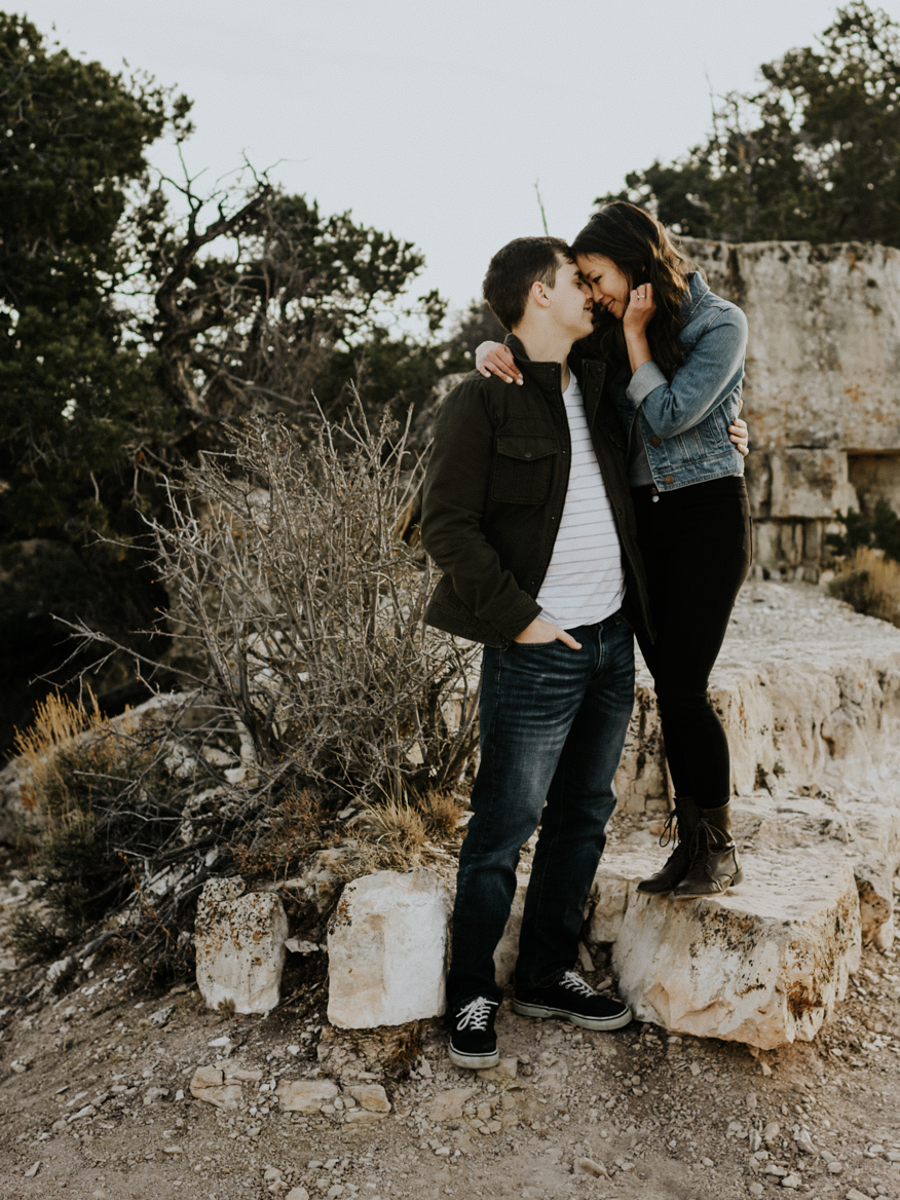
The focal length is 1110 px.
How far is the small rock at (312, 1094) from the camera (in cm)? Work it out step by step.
Endpoints: (278, 1093), (339, 1090)
True span ≈ 16.4 cm
Apparent span = √((339 − 278)² + (1093 − 1090)²) = 61 px
Distance = focal length × true span / apparent span = 1110 × 16.4 / 61 = 298.4 cm
